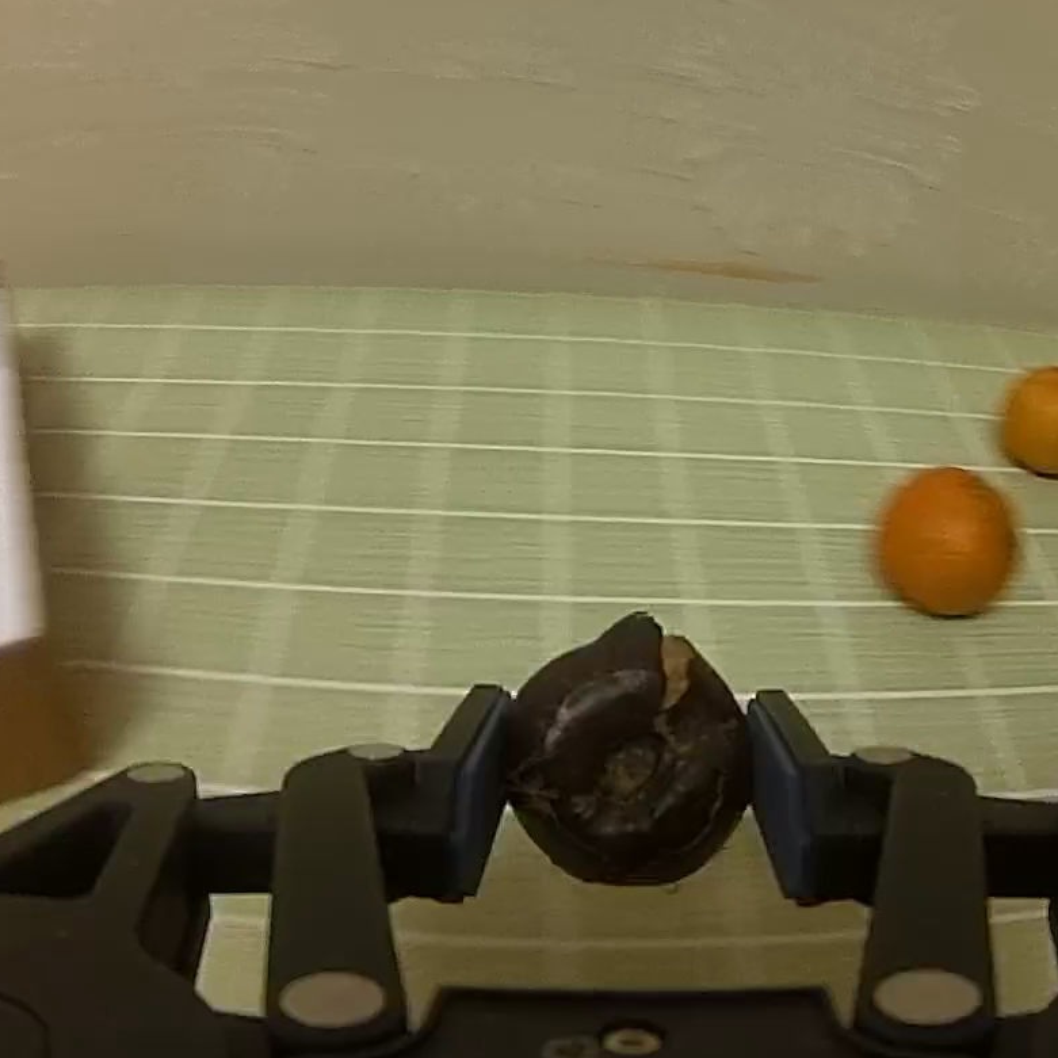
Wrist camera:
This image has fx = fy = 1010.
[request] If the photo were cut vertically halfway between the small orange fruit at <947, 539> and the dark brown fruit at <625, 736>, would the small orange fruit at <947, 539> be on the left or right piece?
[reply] Right.
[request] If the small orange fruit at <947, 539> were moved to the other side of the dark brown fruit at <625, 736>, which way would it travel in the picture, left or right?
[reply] Left.
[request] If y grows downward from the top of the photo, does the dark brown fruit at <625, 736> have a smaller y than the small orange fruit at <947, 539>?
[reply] No.
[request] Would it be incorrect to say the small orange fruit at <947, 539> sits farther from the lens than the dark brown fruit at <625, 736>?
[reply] No.
